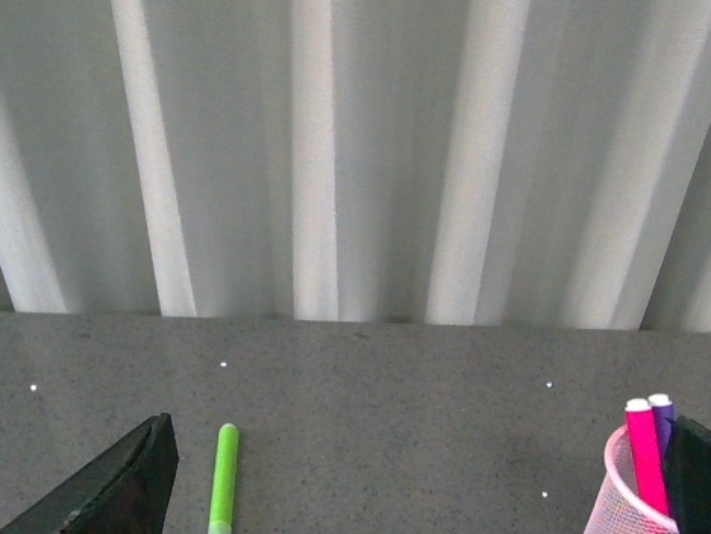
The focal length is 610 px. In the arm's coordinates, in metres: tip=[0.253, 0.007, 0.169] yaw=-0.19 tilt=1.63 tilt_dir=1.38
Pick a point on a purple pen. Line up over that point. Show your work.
Purple pen: pixel (660, 404)
Going straight down, the gripper lands: below the picture
Error right in the picture ≈ 0.170 m
Error up in the picture ≈ 0.208 m
Picture right, in the arm's axes = (cos(yaw), sin(yaw)) = (cos(-0.19), sin(-0.19)) = (0.982, -0.189)
Picture up, in the arm's axes = (-sin(yaw), cos(yaw)) = (0.189, 0.982)
Move = error right * picture right + error up * picture up = 0.170 * (0.982, -0.189) + 0.208 * (0.189, 0.982) = (0.206, 0.172) m
New position = tip + move = (0.253, 0.007) + (0.206, 0.172) = (0.459, 0.179) m
Length of the move = sqrt(0.206^2 + 0.172^2) = 0.268 m
Already lined up (within 0.02 m)? 0.268 >= 0.02, so no
